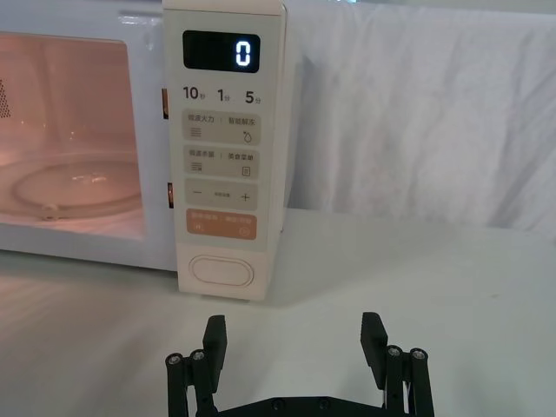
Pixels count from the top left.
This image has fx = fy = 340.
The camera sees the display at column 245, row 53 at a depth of 0.227 m.
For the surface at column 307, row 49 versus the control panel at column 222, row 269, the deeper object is the surface at column 307, row 49.
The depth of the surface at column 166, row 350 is 0.269 m.
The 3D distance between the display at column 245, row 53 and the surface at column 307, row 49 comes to 0.336 m.
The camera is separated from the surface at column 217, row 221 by 0.279 m.
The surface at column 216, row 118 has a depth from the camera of 0.246 m.
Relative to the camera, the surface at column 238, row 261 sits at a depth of 0.293 m.
